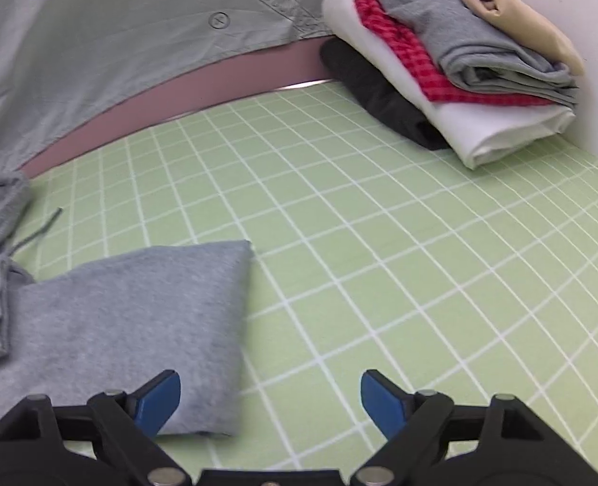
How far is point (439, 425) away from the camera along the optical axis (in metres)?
0.070

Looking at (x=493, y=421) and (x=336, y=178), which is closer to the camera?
(x=493, y=421)

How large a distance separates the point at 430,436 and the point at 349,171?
293 mm

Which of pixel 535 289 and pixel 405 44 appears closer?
pixel 535 289

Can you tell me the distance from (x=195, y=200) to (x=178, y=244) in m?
0.058

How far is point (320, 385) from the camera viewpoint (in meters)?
0.186

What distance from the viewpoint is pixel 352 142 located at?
381mm

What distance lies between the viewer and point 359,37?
0.392 metres

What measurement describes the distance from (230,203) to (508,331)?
244 millimetres

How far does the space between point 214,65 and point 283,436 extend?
0.484 metres

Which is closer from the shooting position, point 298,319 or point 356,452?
point 356,452

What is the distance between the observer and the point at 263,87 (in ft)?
1.659

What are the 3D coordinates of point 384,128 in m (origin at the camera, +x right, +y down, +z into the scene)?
(0.103, -0.139, 0.406)

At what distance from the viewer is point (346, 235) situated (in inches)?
10.72

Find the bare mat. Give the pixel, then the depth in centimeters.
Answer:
[410, 261], 25.1 centimeters

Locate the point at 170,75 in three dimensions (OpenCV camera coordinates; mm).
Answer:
(-176, -244, 443)

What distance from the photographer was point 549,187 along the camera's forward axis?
0.326 metres

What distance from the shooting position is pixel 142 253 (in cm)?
24.8
